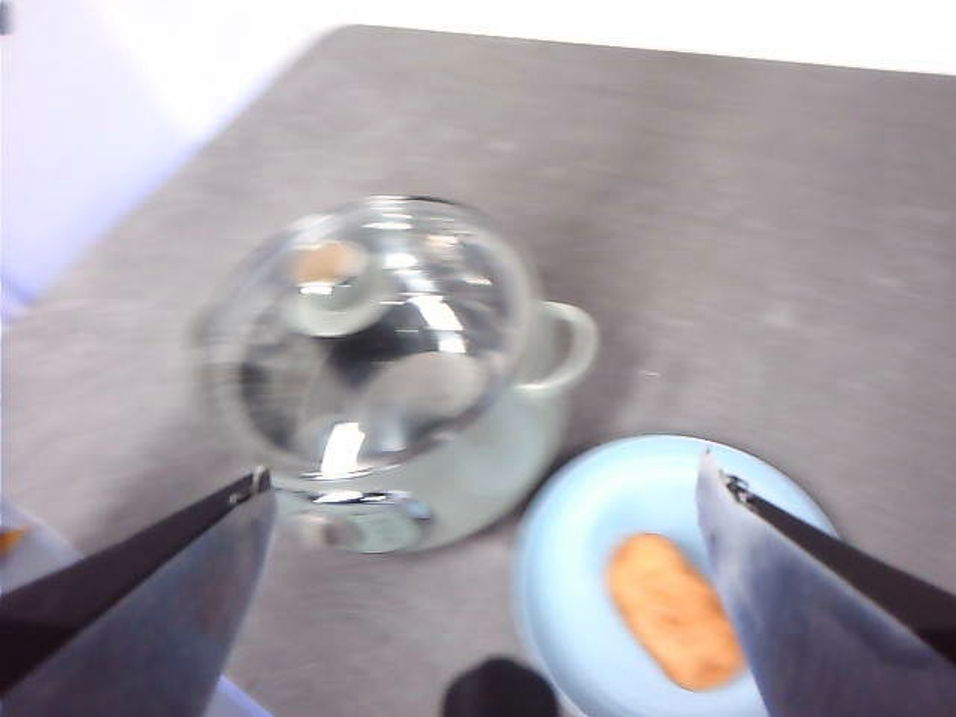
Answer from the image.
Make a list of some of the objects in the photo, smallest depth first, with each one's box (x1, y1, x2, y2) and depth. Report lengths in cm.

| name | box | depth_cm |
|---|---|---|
| orange bread | [606, 533, 744, 690] | 38.3 |
| white pot | [273, 302, 599, 553] | 43.4 |
| light blue plate | [515, 436, 835, 717] | 43.9 |
| glass pot lid | [200, 197, 535, 478] | 51.3 |

